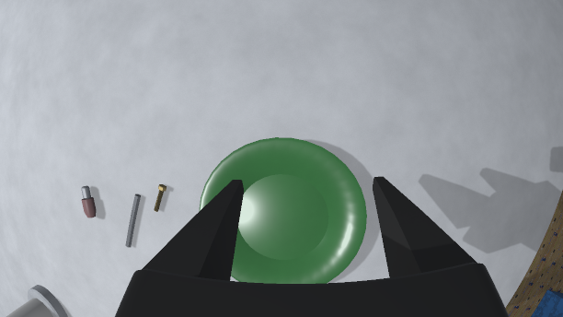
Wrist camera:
Your fingertips get to the plug if you move the hand 0.237 m left, 0.095 m down and 0.058 m forward.
The lateral move that lines the hand up with the plate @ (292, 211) is 0.013 m left.
To point right at the driver bit, I need to shift 0.180 m left and 0.111 m down.
